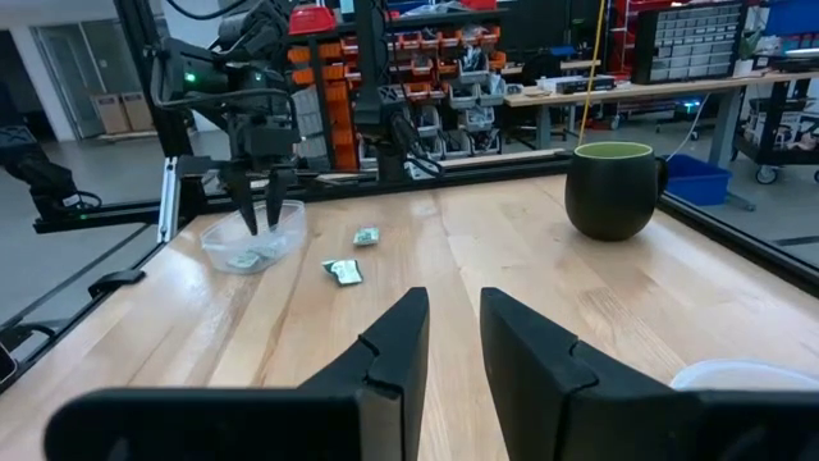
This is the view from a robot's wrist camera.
Measured from the camera, the dark green cup is 46 cm away.
The span of the dark green cup from edge to edge is 11 cm.
